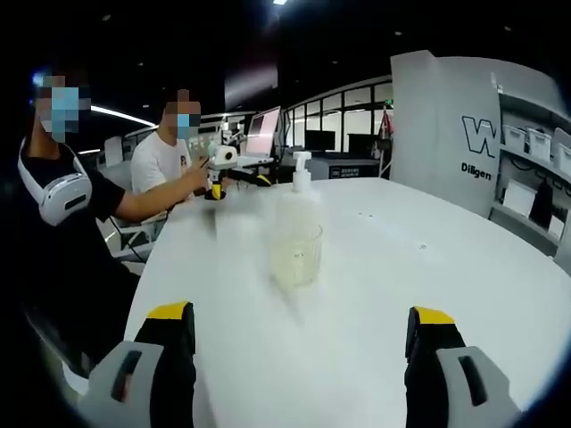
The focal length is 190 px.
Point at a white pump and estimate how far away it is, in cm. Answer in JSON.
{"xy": [302, 176], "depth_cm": 31.0}
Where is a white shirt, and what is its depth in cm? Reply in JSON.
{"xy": [159, 162], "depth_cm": 65.0}
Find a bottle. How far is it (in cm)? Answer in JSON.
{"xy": [296, 232], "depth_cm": 29.8}
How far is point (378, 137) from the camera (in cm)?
235.0
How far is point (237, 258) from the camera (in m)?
0.337
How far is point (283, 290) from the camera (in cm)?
26.3
